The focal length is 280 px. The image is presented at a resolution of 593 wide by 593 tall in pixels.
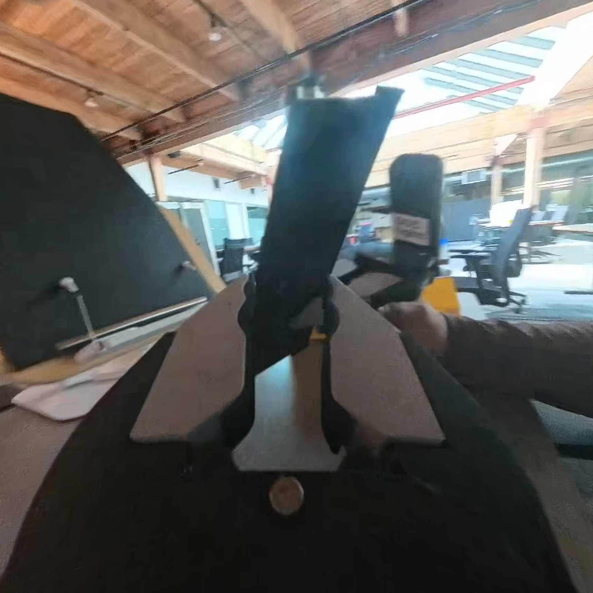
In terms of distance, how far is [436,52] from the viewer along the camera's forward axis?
349.9 cm

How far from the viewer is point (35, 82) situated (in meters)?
3.865

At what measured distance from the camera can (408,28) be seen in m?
3.489

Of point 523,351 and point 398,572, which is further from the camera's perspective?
point 523,351

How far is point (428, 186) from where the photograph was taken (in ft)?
0.749

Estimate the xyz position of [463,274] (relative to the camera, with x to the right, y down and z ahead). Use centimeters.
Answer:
(208.3, -26.4, 354.8)

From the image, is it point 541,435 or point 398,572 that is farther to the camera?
point 541,435

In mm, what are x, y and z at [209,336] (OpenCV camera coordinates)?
(-29, 14, 91)

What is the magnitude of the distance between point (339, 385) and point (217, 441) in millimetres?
34

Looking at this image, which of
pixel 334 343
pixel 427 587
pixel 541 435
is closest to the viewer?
pixel 427 587

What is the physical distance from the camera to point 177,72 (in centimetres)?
404.0

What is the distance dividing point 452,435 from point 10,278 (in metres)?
0.389

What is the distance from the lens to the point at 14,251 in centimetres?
28.9

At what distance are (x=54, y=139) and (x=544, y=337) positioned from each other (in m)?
0.719

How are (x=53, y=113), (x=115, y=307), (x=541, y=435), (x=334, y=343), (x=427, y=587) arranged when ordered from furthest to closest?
(x=53, y=113), (x=115, y=307), (x=541, y=435), (x=334, y=343), (x=427, y=587)

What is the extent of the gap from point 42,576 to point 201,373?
44 mm

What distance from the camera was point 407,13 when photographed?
3.418 meters

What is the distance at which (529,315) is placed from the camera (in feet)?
8.806

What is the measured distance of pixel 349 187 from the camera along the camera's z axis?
11.4 cm

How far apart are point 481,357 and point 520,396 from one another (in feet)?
0.188

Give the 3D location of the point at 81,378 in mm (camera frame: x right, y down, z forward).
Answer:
(-325, 125, 407)

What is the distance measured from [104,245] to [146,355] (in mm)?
375

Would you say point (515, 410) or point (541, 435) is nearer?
point (541, 435)
